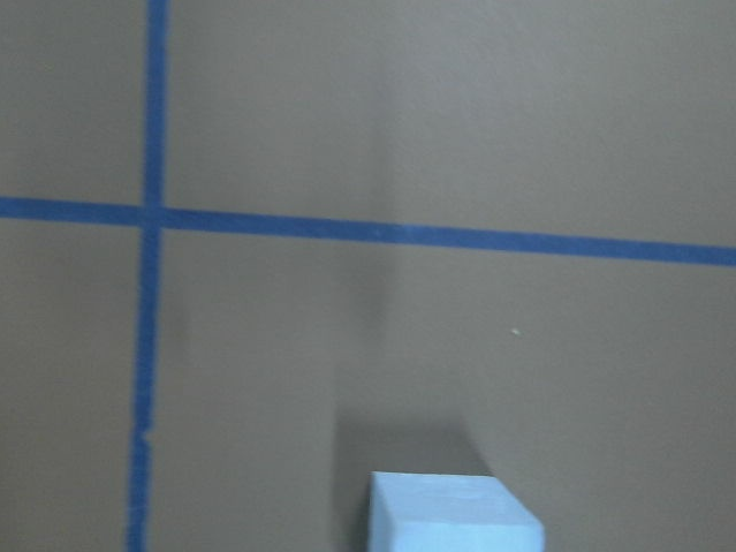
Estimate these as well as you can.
> Looking at this photo, what's the depth of the spot at 399,28? Report lengths in mm. No need to be exact. Tell me briefly.
268 millimetres.
> Quick one: depth of the spot at 510,248? Report lengths in mm. No need to be exact. Tell me briefly.
It's 271 millimetres away.
> Range to the spot at 258,251? Report lengths in mm. No need to be exact. Tell me briefly.
Estimated at 261 millimetres.
> From where this photo was taken, how far away is the spot at 1,77? Report lengths in mm. No need to be exact. Tell me briefly.
About 252 millimetres from the camera.
> What is the Euclidean distance between the spot at 332,474 and the spot at 399,28? Report lengths in mm. No need to be exact. Tell me briefly.
They're about 224 millimetres apart.
> Find the real distance, not the image one, between the spot at 258,251 and the spot at 419,315. Report lengths in mm. No need to be exact. Tell me briefly.
Looks like 85 millimetres.
> What distance is the spot at 272,488 from the camera at? Report lengths in mm. No need to be exact. Tell me briefly.
About 258 millimetres.
> Is the spot at 332,474 nearer than 110 millimetres to the camera or not?
no
